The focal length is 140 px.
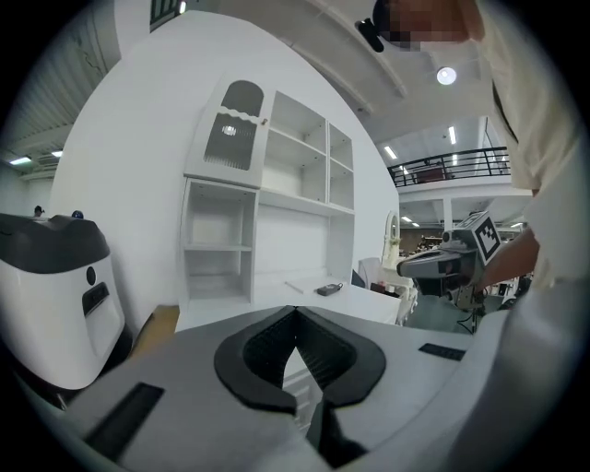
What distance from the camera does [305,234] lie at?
102.3cm

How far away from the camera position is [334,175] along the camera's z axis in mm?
1034

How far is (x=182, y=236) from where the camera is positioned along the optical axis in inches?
16.23

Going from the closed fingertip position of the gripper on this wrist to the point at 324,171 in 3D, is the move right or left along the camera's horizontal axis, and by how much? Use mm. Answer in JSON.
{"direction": "right", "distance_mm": 176}

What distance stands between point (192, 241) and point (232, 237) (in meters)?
0.217

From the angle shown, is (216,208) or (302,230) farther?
(302,230)

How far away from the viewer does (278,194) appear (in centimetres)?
62.8

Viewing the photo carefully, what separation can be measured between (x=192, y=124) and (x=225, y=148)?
0.430m

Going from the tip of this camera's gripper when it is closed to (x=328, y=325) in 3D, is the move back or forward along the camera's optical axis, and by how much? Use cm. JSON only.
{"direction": "back", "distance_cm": 3.6}

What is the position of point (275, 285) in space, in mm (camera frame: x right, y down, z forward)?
(-126, 311, 848)

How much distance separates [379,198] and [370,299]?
1558mm

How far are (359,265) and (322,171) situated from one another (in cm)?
110.6

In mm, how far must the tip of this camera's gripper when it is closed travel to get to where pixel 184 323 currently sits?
505

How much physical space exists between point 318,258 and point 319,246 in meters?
0.097

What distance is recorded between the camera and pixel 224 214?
71.6 centimetres

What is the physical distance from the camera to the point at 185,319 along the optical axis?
36.6 cm

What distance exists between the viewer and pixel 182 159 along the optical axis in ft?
1.830

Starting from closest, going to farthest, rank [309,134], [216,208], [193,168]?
1. [193,168]
2. [216,208]
3. [309,134]

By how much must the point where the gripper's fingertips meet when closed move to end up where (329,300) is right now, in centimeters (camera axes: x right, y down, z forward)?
(17.0, 28.1, 55.8)

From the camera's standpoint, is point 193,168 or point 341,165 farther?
point 341,165

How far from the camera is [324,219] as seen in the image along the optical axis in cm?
112.6

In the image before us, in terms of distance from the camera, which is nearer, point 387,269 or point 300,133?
point 300,133

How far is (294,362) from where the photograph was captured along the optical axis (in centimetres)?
27.3

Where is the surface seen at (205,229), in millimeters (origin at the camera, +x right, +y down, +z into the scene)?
(-479, -39, 663)

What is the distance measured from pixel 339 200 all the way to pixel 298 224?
392mm

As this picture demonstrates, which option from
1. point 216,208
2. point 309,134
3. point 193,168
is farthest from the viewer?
point 309,134

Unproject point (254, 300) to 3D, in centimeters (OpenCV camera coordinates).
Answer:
(-19.1, 30.4, 61.4)
